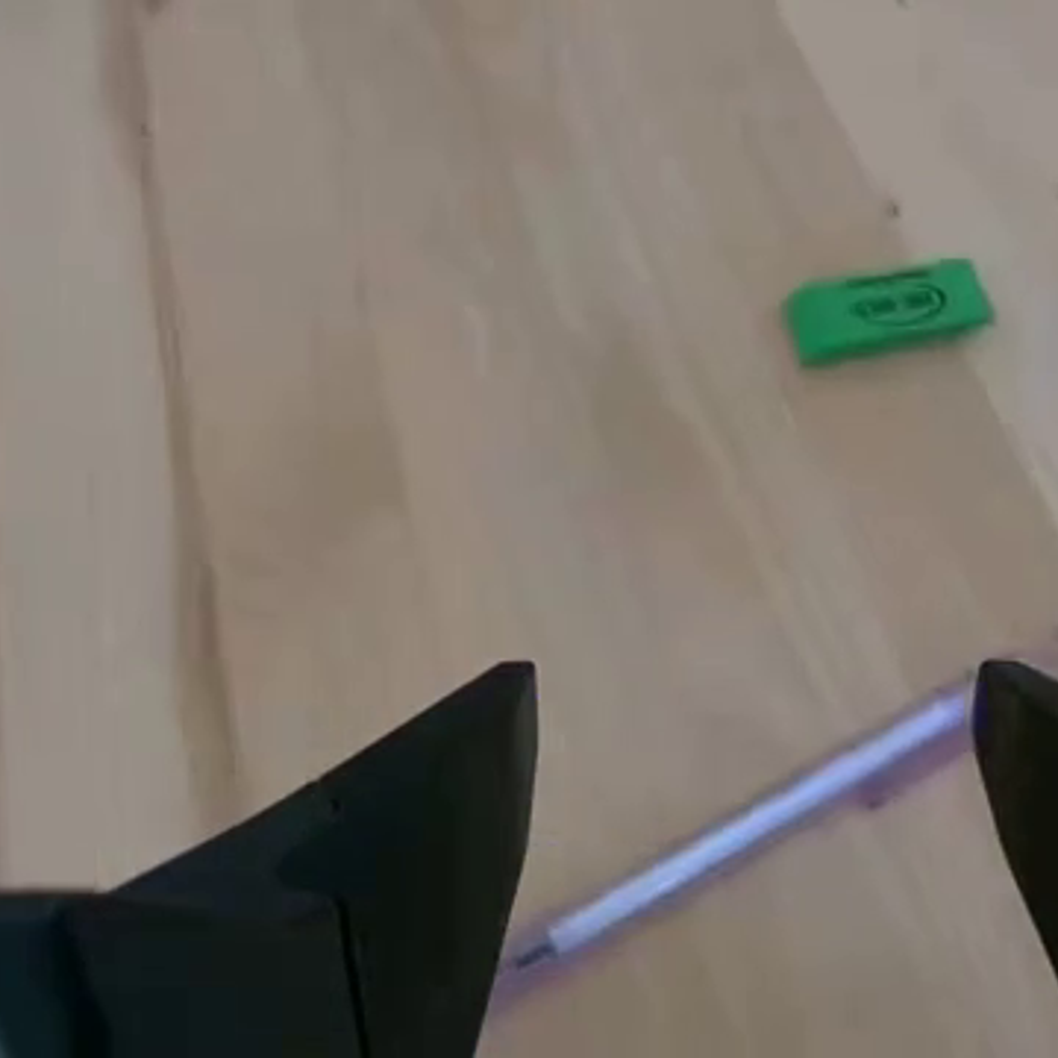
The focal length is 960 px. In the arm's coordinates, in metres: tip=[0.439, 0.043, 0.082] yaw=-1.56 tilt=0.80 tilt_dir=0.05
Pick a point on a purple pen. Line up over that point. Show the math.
Purple pen: pixel (747, 839)
Spot straight below the gripper: (732, 814)
Gap right in the picture: about 0.003 m
Gap up in the picture: about -0.005 m
Picture right, in the arm's axes = (cos(yaw), sin(yaw)) = (cos(-1.56), sin(-1.56)) = (0.011, -1.000)
Picture up, in the arm's axes = (-sin(yaw), cos(yaw)) = (1.000, 0.011)
Move = gap right * picture right + gap up * picture up = 0.003 * (0.011, -1.000) + (-0.005) * (1.000, 0.011) = (-0.005, -0.003) m
Target = tip + move = (0.439, 0.043) + (-0.005, -0.003) = (0.434, 0.040) m
Length of the move = sqrt((-0.005)^2 + (-0.003)^2) = 0.006 m
Lined up before the move (within 0.02 m)? 0.006 < 0.02, so yes
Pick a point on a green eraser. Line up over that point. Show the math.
Green eraser: pixel (891, 307)
Spot straight below the gripper: (732, 814)
Gap right in the picture: about 0.043 m
Gap up in the picture: about 0.121 m
Picture right, in the arm's axes = (cos(yaw), sin(yaw)) = (cos(-1.56), sin(-1.56)) = (0.011, -1.000)
Picture up, in the arm's axes = (-sin(yaw), cos(yaw)) = (1.000, 0.011)
Move = gap right * picture right + gap up * picture up = 0.043 * (0.011, -1.000) + 0.121 * (1.000, 0.011) = (0.121, -0.042) m
Target = tip + move = (0.439, 0.043) + (0.121, -0.042) = (0.560, 0.001) m
Length of the move = sqrt(0.121^2 + (-0.042)^2) = 0.128 m
Lined up before the move (within 0.02 m)? 0.128 >= 0.02, so no
